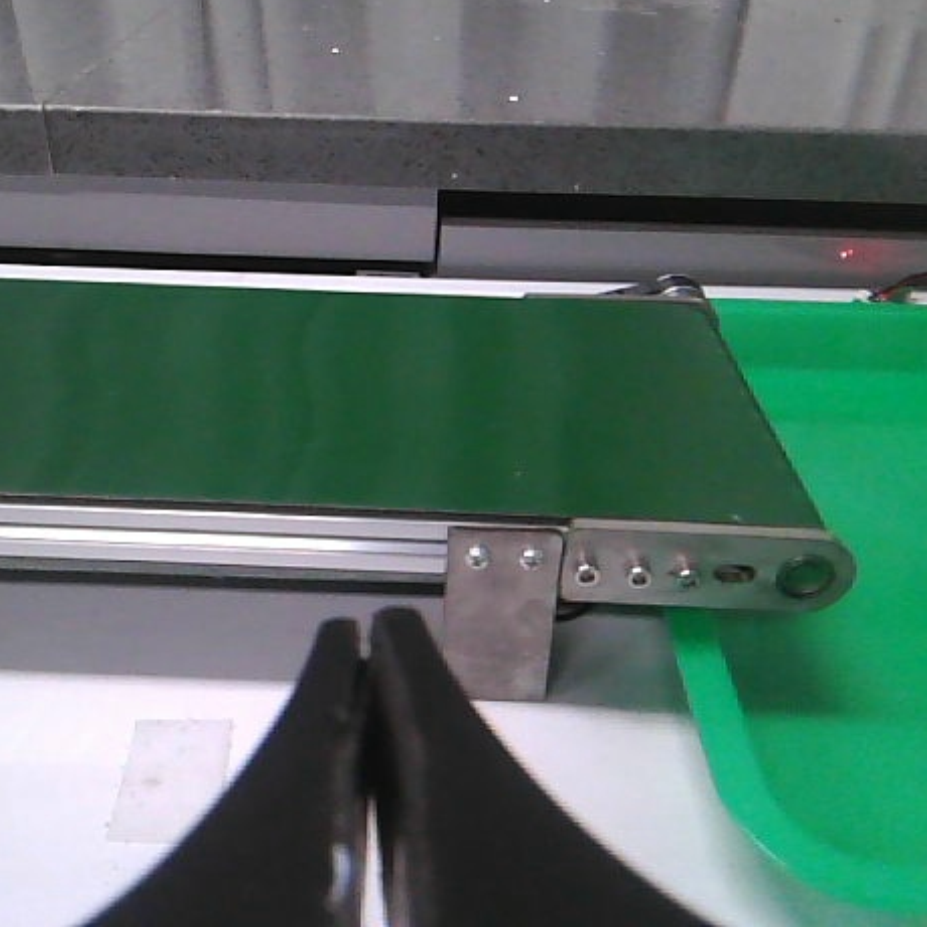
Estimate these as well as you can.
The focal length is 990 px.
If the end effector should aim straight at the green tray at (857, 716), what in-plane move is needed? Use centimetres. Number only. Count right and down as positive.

+15.2, +12.7

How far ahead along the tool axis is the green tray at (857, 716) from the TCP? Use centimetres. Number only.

16.5

